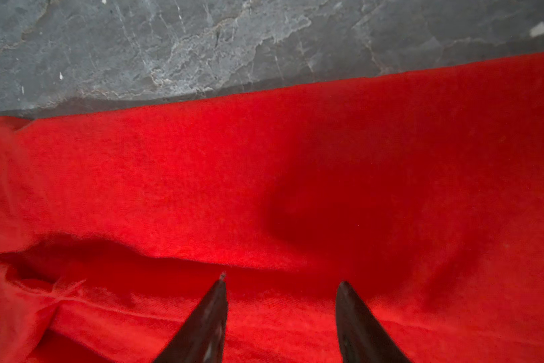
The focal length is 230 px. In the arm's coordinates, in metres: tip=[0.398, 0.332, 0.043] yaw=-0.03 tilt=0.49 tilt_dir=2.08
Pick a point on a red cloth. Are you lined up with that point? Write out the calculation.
Red cloth: at (430, 186)
Spot straight below the gripper: (292, 263)
Error right in the picture ≈ 0.063 m
Error up in the picture ≈ 0.039 m
Picture right, in the arm's axes = (cos(yaw), sin(yaw)) = (cos(-0.03), sin(-0.03)) = (1.000, -0.030)
Picture up, in the arm's axes = (-sin(yaw), cos(yaw)) = (0.030, 1.000)
Move = error right × picture right + error up × picture up = 0.063 × (1.000, -0.030) + 0.039 × (0.030, 1.000) = (0.064, 0.037) m
Goal = tip + move = (0.398, 0.332) + (0.064, 0.037) = (0.462, 0.369) m
Length of the move = √(0.064² + 0.037²) = 0.074 m
Lined up (within 0.02 m)? 0.074 ≥ 0.02, so no
